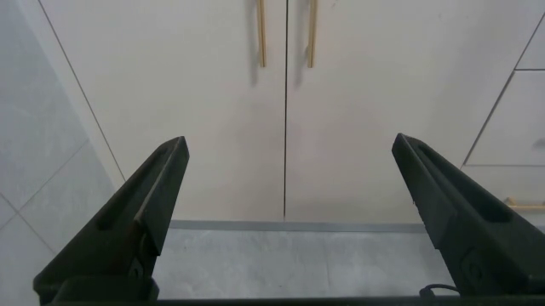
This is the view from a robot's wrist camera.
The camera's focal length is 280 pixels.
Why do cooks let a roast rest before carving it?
Resting helps the meat hold on to its juices, so less runs out when it is cut.
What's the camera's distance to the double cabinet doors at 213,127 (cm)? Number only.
58.4
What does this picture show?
It shows a robot or hand-held gripper's black fingers in front of a pale cabinet with a pair of closed doors and gold-toned handles.
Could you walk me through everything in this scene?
Two pale cabinet doors with slim gold-toned vertical handles fill the middle of the view, with drawer fronts to their right. Grey tile-like surfaces show on the left and along the bottom. Two black gripper fingers reach in from the lower corners.
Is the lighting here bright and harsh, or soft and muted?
The lighting is soft and rather muted, with only faint shadows.
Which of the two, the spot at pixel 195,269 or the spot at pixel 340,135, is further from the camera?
spot at pixel 195,269
